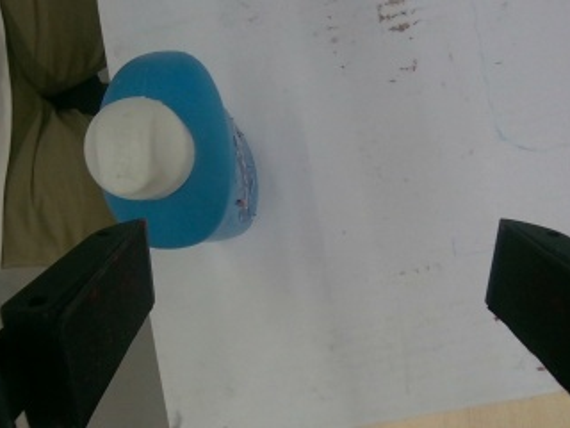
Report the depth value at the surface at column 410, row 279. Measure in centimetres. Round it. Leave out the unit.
31
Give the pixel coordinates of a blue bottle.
column 175, row 150
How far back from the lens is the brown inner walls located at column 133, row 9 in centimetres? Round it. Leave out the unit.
not in this picture
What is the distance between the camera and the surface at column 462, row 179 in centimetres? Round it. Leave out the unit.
31
